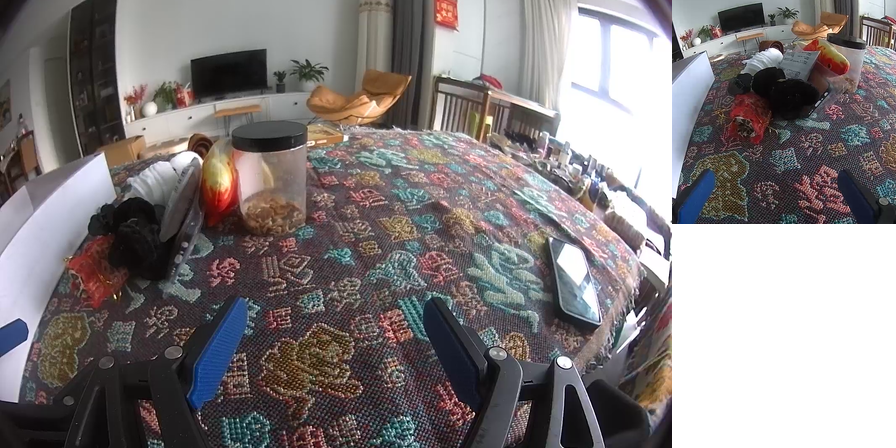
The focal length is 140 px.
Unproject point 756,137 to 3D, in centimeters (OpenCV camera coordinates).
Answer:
(-3.6, 3.3, 18.6)

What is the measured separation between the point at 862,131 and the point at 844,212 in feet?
0.456

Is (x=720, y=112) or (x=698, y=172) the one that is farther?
(x=720, y=112)

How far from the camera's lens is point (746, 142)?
22.1 cm

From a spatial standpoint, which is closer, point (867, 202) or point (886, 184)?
point (867, 202)

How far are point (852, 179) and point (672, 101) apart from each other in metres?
0.266

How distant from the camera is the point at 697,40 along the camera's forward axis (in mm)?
2331

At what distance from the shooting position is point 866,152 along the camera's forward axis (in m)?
0.188

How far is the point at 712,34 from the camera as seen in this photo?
2.361 metres

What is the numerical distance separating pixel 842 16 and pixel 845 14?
44.1 cm

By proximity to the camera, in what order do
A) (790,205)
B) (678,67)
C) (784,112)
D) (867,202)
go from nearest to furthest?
(867,202) → (790,205) → (784,112) → (678,67)

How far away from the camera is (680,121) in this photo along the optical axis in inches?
8.32

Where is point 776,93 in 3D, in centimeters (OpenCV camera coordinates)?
(-1.0, -2.6, 20.6)

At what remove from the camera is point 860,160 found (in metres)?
0.179

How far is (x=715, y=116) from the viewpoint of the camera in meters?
0.281

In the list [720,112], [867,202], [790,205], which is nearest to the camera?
[867,202]

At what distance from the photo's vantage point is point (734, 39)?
2.485m

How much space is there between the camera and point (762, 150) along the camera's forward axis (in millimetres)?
207

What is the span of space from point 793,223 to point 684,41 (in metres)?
3.420

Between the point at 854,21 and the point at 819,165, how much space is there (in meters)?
2.924

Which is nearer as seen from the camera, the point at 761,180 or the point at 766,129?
the point at 761,180

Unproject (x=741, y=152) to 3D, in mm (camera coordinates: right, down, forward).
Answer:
(-65, 60, 207)

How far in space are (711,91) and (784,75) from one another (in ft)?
0.781
